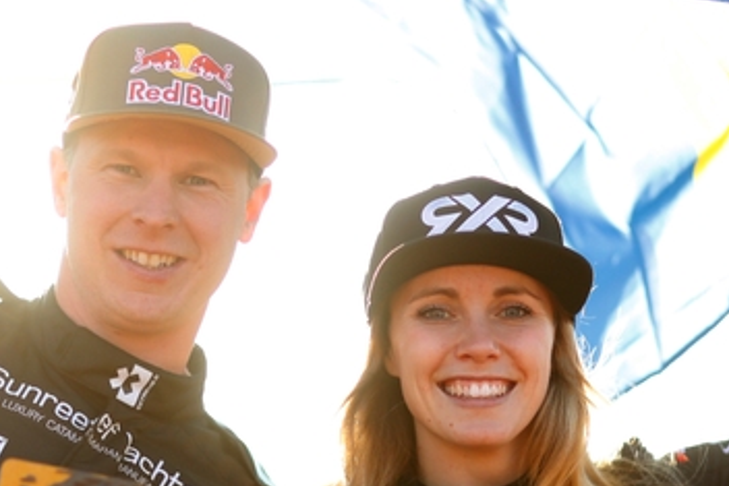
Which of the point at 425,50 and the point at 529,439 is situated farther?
the point at 425,50

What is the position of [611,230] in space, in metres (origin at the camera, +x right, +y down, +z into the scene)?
(0.70, -0.03, 4.12)

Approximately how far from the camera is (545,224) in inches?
132

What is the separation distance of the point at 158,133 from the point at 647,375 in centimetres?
157

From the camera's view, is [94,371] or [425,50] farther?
[425,50]

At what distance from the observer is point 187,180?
343cm

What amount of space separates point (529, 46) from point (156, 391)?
5.32 ft

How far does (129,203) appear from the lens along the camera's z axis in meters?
3.33

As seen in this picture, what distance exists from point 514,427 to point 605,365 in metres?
0.98

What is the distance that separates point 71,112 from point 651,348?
1.74 meters

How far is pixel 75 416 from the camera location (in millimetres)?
3120

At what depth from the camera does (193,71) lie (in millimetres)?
3421

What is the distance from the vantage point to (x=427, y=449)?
3.41 metres

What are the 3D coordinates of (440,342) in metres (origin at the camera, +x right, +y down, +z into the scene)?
(0.17, 0.23, 3.24)

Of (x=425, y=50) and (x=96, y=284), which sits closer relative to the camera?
(x=96, y=284)

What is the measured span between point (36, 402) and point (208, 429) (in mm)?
496

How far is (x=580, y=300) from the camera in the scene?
3.36m

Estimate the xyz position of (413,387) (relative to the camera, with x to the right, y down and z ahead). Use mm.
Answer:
(111, 333, 3266)

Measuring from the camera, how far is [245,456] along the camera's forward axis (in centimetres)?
352

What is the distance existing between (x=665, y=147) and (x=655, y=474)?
1.12 meters

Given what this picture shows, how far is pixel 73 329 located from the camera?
3.22 meters
